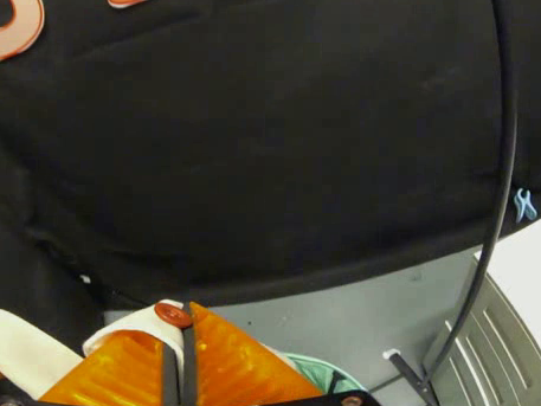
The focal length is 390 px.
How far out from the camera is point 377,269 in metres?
1.150

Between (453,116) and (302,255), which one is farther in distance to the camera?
(302,255)

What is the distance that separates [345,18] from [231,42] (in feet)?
0.806

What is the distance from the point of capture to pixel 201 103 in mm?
747

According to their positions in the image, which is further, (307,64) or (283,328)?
(283,328)

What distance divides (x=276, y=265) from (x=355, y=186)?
342 mm

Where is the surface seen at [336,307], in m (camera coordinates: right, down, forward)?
(0.223, 0.377, 1.159)

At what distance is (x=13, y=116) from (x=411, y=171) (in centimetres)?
98.7

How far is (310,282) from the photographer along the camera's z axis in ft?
3.788

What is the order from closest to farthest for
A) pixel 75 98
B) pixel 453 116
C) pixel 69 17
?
pixel 69 17, pixel 75 98, pixel 453 116

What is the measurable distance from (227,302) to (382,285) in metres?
0.502

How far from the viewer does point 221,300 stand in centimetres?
120.2

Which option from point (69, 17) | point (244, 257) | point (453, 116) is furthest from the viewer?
point (244, 257)

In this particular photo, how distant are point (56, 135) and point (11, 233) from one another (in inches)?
14.40

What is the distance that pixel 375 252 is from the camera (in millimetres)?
1104

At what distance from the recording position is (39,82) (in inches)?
26.17

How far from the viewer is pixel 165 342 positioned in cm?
11.6

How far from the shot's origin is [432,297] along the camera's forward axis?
42.58 inches

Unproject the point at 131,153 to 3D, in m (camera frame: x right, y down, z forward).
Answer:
(-0.312, -0.124, 0.808)

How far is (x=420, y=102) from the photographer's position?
82.1cm

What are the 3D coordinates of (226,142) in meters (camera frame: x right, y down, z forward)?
(-0.094, -0.148, 0.812)

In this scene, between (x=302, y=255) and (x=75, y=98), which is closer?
(x=75, y=98)

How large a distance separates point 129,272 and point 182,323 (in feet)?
3.537
